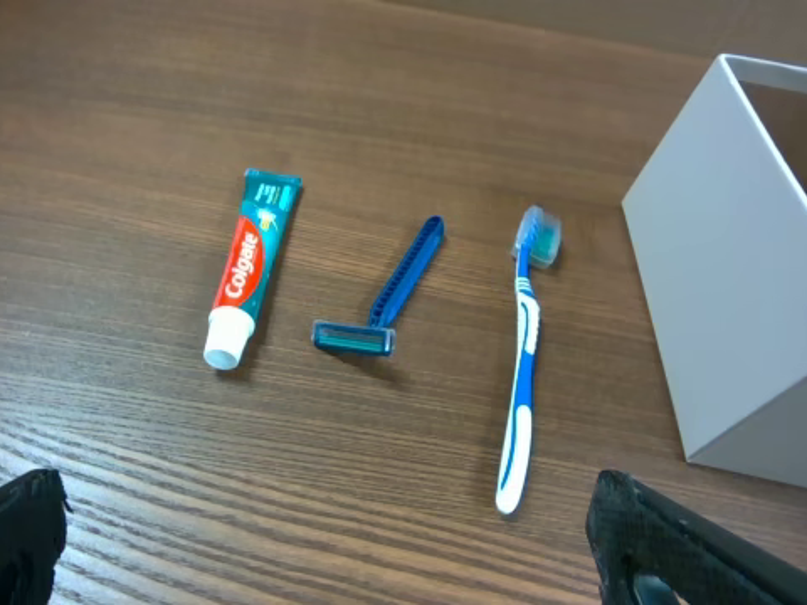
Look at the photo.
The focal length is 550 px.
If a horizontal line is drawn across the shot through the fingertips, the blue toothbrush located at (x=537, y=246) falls above it.
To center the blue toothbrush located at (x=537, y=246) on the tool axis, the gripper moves 11.8 centimeters right and 3.6 centimeters down.
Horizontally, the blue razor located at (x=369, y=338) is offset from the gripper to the right.
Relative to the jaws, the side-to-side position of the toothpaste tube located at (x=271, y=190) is 3.5 centimeters left.
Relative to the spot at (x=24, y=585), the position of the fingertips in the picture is higher.
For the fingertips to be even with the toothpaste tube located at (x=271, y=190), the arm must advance 24.7 centimeters.
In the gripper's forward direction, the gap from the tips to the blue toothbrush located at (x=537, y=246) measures 22.5 centimeters.
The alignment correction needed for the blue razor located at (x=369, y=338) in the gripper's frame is 1.8 centimeters right and 5.6 centimeters down.
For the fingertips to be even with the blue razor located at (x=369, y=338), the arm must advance 15.3 centimeters.
